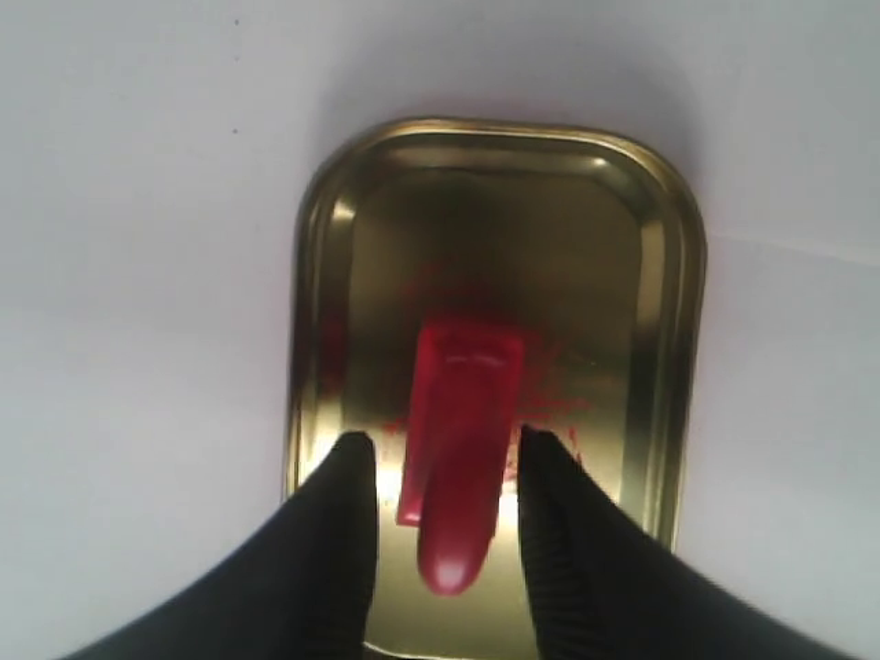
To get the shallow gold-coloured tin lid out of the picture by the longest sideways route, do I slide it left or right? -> left
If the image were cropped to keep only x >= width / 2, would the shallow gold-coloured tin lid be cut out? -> no
